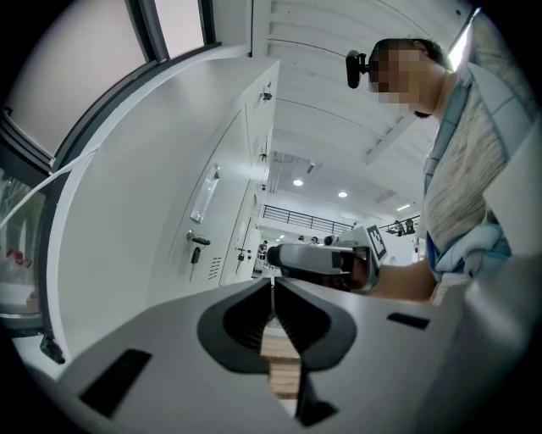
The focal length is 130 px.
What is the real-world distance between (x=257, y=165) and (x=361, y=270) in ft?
1.93

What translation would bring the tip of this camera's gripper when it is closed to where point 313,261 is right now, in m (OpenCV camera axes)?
(0.039, -0.003, 0.023)

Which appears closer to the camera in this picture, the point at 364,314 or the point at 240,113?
the point at 364,314

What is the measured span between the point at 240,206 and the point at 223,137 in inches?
10.56

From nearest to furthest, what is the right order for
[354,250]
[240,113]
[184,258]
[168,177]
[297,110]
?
[168,177]
[354,250]
[184,258]
[240,113]
[297,110]

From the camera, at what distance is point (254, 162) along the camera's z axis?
0.51 m

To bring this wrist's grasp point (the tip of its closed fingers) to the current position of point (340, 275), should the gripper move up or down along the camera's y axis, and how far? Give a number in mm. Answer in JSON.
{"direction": "down", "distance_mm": 27}

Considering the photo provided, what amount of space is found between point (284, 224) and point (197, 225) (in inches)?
211.79

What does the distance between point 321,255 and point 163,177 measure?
19.6 cm

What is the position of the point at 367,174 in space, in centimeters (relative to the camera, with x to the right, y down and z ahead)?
(161.0, -71.0, 180.0)

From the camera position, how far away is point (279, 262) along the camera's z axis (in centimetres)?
13.2

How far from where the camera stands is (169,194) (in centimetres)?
12.6

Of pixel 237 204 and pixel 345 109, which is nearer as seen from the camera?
pixel 237 204

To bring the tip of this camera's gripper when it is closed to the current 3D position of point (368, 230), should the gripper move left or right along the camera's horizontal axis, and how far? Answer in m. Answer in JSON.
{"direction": "right", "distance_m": 0.136}

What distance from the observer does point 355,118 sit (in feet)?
4.02

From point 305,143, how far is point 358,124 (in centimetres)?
80.7

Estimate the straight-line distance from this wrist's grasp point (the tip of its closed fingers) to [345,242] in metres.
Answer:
0.13

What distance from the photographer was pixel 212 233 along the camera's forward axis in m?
0.27

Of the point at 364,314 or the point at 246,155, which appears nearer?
the point at 364,314

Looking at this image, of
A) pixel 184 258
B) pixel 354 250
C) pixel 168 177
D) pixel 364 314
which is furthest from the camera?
pixel 184 258

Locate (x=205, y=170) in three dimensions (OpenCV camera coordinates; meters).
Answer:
(-0.107, -0.074, 0.187)

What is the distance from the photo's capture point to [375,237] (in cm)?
16.4

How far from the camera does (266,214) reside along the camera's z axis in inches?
223.39

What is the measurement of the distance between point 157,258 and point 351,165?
7.775 ft

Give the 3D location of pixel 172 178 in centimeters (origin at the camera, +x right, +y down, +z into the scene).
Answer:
(-11.6, -4.5, 12.5)

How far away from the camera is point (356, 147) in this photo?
1621 mm

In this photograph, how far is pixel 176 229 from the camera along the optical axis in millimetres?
149
